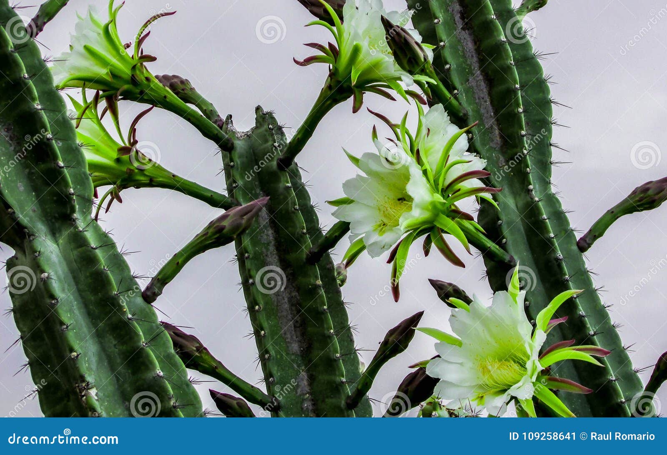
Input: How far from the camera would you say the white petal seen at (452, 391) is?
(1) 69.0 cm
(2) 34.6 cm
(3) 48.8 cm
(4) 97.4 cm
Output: 4
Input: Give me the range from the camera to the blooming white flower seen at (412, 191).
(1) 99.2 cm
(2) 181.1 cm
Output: 1
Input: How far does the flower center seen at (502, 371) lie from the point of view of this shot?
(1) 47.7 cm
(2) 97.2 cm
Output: 2
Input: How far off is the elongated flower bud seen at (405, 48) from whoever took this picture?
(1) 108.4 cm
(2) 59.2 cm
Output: 1
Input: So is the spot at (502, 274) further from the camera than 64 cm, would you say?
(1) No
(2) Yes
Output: 2
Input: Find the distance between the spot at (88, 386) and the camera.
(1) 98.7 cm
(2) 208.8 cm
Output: 1
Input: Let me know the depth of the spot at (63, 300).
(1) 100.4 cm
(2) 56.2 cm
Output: 1
